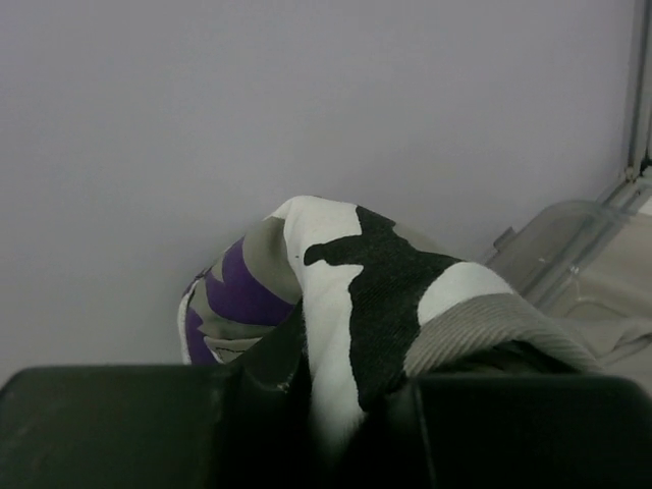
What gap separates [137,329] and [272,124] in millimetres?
166

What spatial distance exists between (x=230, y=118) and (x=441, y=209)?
0.238 metres

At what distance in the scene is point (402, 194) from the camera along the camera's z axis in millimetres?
368

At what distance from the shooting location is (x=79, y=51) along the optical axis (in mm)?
201

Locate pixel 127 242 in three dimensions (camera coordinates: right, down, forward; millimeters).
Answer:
(-125, -1, 244)

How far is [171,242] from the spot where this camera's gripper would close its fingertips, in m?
0.155

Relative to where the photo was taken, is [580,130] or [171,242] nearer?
[171,242]

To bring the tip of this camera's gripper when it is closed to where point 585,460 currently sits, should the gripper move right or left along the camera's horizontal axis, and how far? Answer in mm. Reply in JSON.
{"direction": "right", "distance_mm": 18}

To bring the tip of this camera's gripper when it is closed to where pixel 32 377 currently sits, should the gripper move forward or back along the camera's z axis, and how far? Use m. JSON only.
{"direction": "back", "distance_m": 0.114}

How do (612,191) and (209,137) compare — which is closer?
(209,137)

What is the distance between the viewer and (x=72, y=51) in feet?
0.653

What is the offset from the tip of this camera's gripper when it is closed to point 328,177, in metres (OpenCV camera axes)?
(-0.003, -0.072, 0.165)

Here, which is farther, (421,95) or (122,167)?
(421,95)

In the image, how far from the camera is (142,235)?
0.811 ft

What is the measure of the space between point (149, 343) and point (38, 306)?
0.072m

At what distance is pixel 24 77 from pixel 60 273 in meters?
0.105

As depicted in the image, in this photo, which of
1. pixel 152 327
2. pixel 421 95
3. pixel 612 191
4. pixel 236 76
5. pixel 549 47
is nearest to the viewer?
pixel 236 76

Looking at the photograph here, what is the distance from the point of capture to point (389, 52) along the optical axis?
0.308m

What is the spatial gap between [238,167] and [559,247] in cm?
39.9

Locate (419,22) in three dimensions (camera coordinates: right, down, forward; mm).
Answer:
(70, -177, 315)

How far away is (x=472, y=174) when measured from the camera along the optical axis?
418mm

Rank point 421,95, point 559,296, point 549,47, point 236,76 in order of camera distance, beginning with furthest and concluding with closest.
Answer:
point 559,296 → point 549,47 → point 421,95 → point 236,76

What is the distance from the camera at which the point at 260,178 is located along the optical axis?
282 millimetres

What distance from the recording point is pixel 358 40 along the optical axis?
0.948 feet

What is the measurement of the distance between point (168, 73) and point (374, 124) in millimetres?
161

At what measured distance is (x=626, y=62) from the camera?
0.524 meters

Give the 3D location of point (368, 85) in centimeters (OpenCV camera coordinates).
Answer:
(2.9, -12.4, 30.7)
